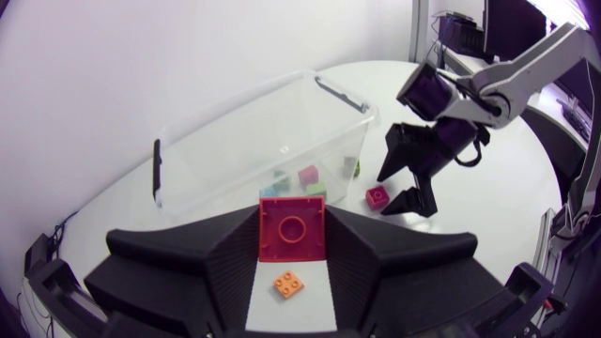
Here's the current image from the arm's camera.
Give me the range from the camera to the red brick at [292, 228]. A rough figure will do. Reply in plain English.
The red brick at [292, 228] sits about 4 in away.
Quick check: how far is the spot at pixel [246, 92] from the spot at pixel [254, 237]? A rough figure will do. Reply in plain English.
It's about 11 in.
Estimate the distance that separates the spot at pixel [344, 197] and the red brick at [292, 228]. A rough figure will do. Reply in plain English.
Roughly 11 in in a straight line.
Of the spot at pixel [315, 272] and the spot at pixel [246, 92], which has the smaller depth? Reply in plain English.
That's the spot at pixel [315, 272].
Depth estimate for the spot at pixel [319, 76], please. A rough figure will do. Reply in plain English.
14 in, roughly.
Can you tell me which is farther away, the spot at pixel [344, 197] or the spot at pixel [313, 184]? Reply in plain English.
Looks like the spot at pixel [344, 197].
